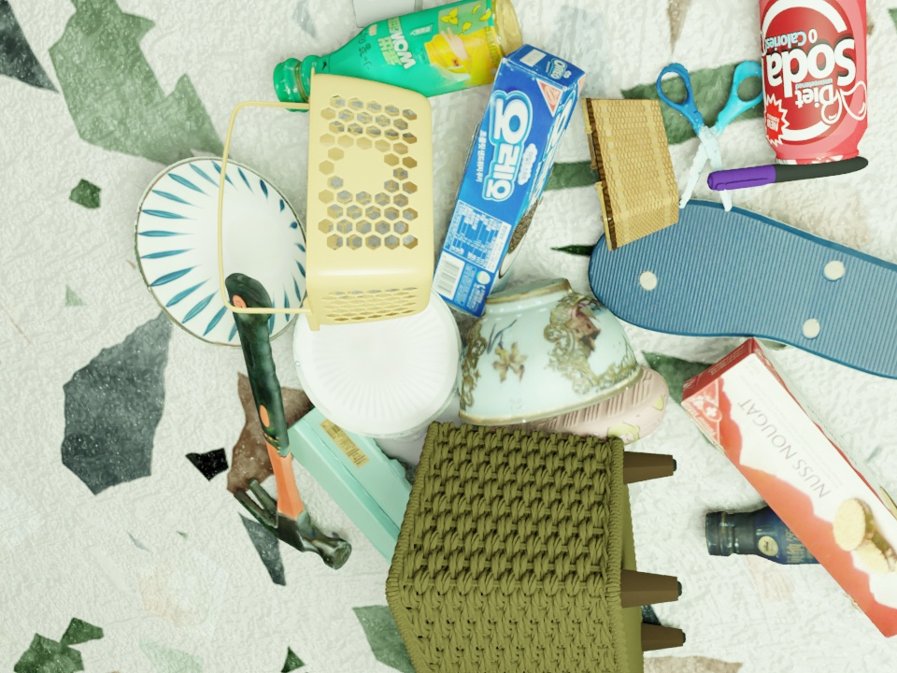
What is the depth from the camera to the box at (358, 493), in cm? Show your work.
Opposite edges: (292, 425), (397, 541)
Real size across the line of sight ≈ 15.4 cm
Size in pixels = √((397 − 292)² + (541 − 425)²) = 156 px
Focal length ≈ 860 px
Depth = focal length × real size / size in pixels = 860 × 15.4 / 156 = 84.9 cm
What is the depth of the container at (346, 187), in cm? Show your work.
Opposite edges: (314, 74), (314, 330)
Real size across the line of sight ≈ 20.6 cm
Size in pixels = 330 − 74 = 256 px
Depth = focal length × real size / size in pixels = 860 × 20.6 / 256 = 69.2 cm
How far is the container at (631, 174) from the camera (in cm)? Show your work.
Opposite edges: (616, 98), (644, 236)
Real size across the line of sight ≈ 11.2 cm
Size in pixels = √((644 − 616)² + (236 − 98)²) = 141 px
Depth = focal length × real size / size in pixels = 860 × 11.2 / 141 = 68.3 cm
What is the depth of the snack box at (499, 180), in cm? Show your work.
Opposite edges: (550, 52), (455, 308)
Real size across the line of sight ≈ 22.5 cm
Size in pixels = √((550 − 455)² + (308 − 52)²) = 273 px
Depth = focal length × real size / size in pixels = 860 × 22.5 / 273 = 70.9 cm
